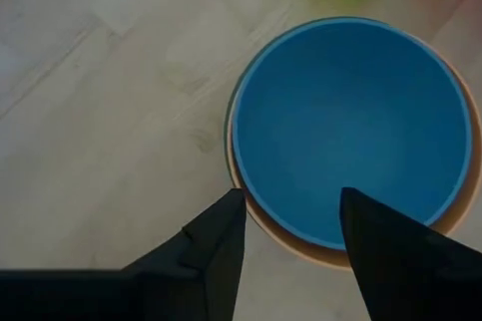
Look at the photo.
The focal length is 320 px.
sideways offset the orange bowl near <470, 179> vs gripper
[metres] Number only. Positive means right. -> +0.12
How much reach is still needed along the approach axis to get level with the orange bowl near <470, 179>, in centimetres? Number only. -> 9
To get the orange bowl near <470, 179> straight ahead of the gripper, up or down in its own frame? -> down
